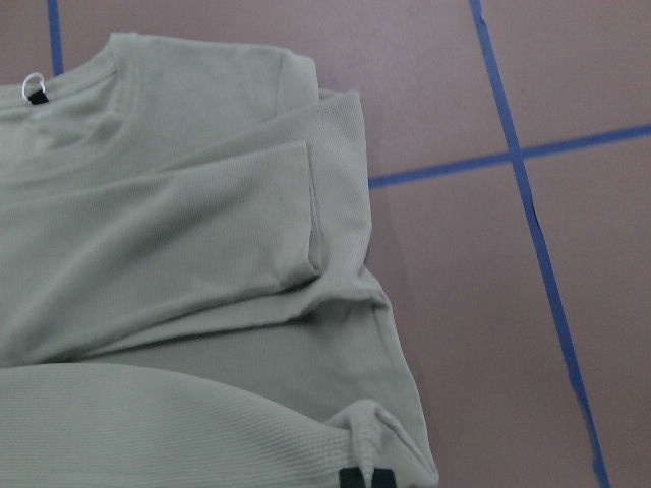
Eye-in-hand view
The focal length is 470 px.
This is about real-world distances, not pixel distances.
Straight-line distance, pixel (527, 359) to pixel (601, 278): 4 inches.
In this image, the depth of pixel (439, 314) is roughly 15 inches.
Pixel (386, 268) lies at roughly 16 inches from the camera.
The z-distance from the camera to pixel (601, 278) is 15 inches.
